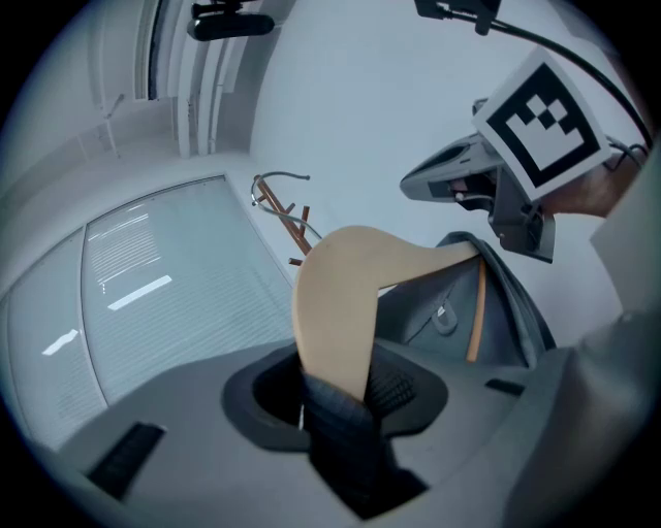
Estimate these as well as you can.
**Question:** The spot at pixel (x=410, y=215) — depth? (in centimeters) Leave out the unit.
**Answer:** 49.3

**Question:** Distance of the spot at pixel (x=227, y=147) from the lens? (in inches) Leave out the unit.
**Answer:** 33.1

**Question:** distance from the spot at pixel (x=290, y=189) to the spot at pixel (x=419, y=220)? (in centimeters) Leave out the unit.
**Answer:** 65.1

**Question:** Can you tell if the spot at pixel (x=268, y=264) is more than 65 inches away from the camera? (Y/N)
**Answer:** N

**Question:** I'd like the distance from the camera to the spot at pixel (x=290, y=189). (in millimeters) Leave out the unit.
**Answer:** 778

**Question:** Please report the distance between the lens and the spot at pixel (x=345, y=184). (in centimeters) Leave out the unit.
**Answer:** 58.8

